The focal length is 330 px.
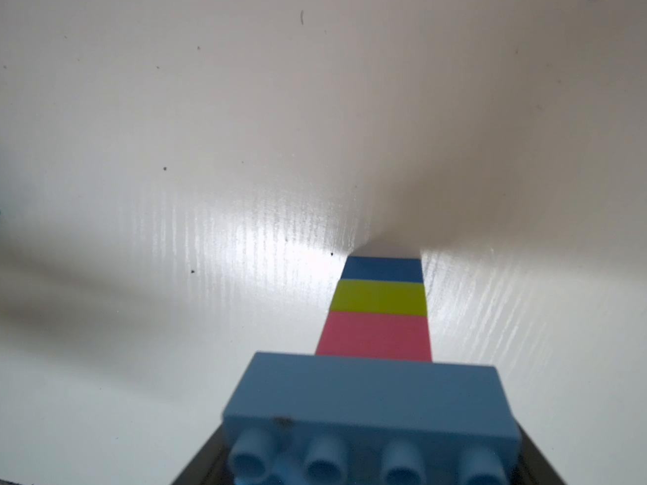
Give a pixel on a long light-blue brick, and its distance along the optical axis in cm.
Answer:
[369,402], 6.5 cm

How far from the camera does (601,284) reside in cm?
12.4

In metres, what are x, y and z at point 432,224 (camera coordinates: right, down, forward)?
(0.045, -0.007, 0.129)

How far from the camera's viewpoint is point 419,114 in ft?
0.38

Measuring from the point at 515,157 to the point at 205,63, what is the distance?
11.7cm

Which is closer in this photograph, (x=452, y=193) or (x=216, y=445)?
(x=216, y=445)

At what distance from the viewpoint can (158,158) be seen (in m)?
0.14

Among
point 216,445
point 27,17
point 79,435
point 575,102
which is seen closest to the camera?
point 216,445

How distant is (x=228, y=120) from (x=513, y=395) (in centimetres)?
17.0

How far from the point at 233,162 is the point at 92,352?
5.01 inches

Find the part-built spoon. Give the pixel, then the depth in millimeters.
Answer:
[377, 306], 105 millimeters

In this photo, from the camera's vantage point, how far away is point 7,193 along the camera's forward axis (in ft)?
0.52

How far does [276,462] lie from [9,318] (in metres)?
0.19

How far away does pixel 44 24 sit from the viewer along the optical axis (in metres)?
0.13

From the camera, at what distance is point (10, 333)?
0.627 ft

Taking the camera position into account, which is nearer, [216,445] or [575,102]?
[216,445]

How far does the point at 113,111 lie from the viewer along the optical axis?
137 mm

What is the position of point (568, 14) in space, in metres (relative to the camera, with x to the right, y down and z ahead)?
(0.079, -0.069, 0.097)

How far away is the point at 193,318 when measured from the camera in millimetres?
167
